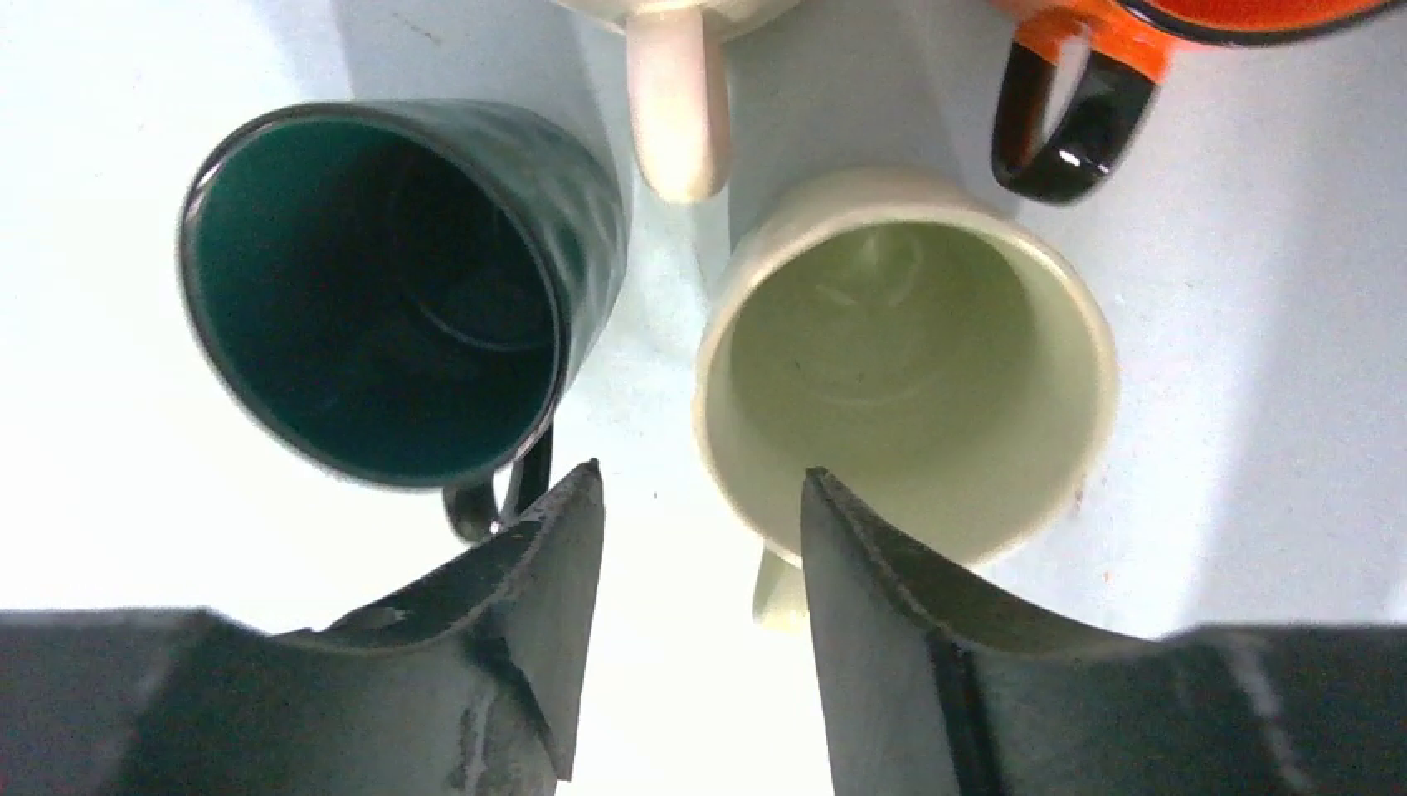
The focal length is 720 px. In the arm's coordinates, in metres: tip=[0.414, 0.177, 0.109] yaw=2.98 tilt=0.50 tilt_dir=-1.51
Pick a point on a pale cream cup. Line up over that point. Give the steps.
Pale cream cup: pixel (905, 357)
Spot straight below the gripper: (706, 460)
Offset right in the picture ≈ 0.054 m
Offset up in the picture ≈ -0.004 m
Picture right, in the arm's axes = (cos(yaw), sin(yaw)) = (cos(2.98), sin(2.98)) = (-0.987, 0.161)
Picture up, in the arm's axes = (-sin(yaw), cos(yaw)) = (-0.161, -0.987)
Move = offset right · picture right + offset up · picture up = 0.054 · (-0.987, 0.161) + (-0.004) · (-0.161, -0.987) = (-0.053, 0.013) m
New position = tip + move = (0.414, 0.177) + (-0.053, 0.013) = (0.361, 0.190) m
Distance to move = √((-0.053)² + 0.013²) = 0.055 m
Lined up already (within 0.02 m)? 0.055 ≥ 0.02, so no
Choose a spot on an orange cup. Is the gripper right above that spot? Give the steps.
Orange cup: pixel (1145, 33)
Spot straight below the gripper: (706, 460)
Offset right in the picture ≈ 0.077 m
Offset up in the picture ≈ 0.085 m
Picture right, in the arm's axes = (cos(yaw), sin(yaw)) = (cos(2.98), sin(2.98)) = (-0.987, 0.161)
Picture up, in the arm's axes = (-sin(yaw), cos(yaw)) = (-0.161, -0.987)
Move = offset right · picture right + offset up · picture up = 0.077 · (-0.987, 0.161) + 0.085 · (-0.161, -0.987) = (-0.090, -0.071) m
New position = tip + move = (0.414, 0.177) + (-0.090, -0.071) = (0.324, 0.106) m
Distance to move = √((-0.090)² + (-0.071)²) = 0.115 m
Lined up (within 0.02 m)? 0.115 ≥ 0.02, so no
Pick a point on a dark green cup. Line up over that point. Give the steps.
Dark green cup: pixel (389, 282)
Spot straight below the gripper: (706, 460)
Offset right in the picture ≈ -0.109 m
Offset up in the picture ≈ 0.019 m
Picture right, in the arm's axes = (cos(yaw), sin(yaw)) = (cos(2.98), sin(2.98)) = (-0.987, 0.161)
Picture up, in the arm's axes = (-sin(yaw), cos(yaw)) = (-0.161, -0.987)
Move = offset right · picture right + offset up · picture up = -0.109 · (-0.987, 0.161) + 0.019 · (-0.161, -0.987) = (0.105, -0.036) m
New position = tip + move = (0.414, 0.177) + (0.105, -0.036) = (0.519, 0.141) m
Distance to move = √(0.105² + (-0.036)²) = 0.111 m
Lined up already (within 0.02 m)? 0.111 ≥ 0.02, so no
